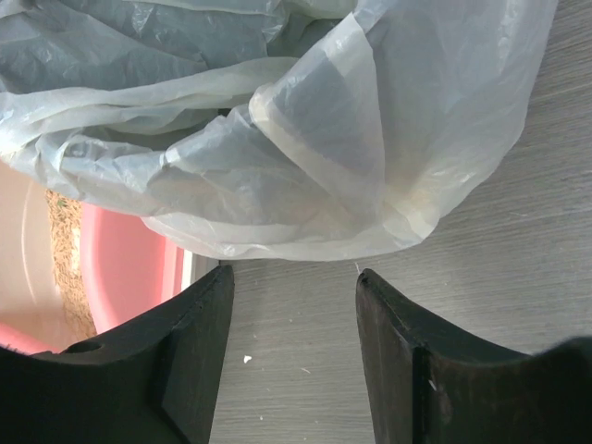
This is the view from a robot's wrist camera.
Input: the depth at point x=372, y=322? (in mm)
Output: 113 millimeters
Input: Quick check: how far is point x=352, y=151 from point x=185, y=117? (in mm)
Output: 86 millimeters
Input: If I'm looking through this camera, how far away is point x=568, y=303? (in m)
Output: 0.304 meters
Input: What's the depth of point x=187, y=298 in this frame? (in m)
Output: 0.109 meters
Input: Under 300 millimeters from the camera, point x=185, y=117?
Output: Yes
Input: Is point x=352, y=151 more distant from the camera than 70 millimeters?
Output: Yes
